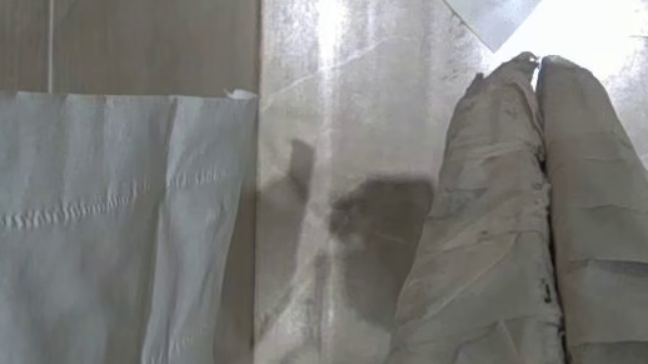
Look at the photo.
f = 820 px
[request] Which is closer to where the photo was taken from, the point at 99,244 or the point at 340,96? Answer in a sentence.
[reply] Out of the point at 99,244 and the point at 340,96, closest to the camera is the point at 99,244.
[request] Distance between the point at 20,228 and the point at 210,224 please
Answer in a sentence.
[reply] In the real scene, the point at 20,228 and the point at 210,224 are separated by 10.2 cm, point to point.
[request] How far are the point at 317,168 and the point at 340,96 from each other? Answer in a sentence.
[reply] The distance separating the point at 317,168 and the point at 340,96 is roughly 5.6 cm.
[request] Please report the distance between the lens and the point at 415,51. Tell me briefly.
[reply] The point at 415,51 sits 59.5 cm from the camera.
